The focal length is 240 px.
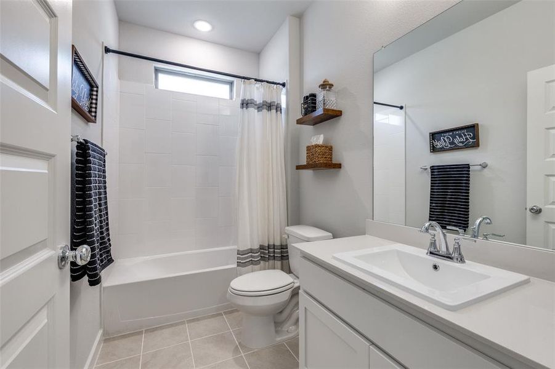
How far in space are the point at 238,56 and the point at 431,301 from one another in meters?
3.03

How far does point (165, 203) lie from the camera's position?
8.27ft

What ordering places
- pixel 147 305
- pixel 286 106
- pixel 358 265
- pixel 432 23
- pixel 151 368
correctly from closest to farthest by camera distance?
1. pixel 358 265
2. pixel 432 23
3. pixel 151 368
4. pixel 147 305
5. pixel 286 106

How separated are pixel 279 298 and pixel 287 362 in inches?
15.2

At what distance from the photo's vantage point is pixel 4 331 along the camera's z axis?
0.46 meters

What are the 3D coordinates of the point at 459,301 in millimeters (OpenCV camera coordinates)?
(497, 319, 669)

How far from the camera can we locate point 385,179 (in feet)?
4.80

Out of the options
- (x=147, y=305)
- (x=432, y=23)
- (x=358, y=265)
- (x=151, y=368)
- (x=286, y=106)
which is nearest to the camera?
(x=358, y=265)

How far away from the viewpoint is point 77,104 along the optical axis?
3.96 feet

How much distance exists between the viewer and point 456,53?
1110mm

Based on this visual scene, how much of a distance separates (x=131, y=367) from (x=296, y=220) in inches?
63.3

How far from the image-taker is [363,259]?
1.11 m

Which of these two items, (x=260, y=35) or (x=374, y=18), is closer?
(x=374, y=18)

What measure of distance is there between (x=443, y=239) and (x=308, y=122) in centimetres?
132

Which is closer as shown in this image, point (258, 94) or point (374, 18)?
point (374, 18)

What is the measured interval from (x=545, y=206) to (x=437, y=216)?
1.22 feet

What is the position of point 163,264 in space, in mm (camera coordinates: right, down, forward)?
(-1130, 791, 2428)

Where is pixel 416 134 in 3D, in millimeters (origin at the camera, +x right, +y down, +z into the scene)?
(729, -263, 1282)

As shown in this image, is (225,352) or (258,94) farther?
(258,94)

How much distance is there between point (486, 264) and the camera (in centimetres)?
98

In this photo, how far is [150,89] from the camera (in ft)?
8.06

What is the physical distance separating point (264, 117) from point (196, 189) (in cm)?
109

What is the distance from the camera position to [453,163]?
1.12 meters
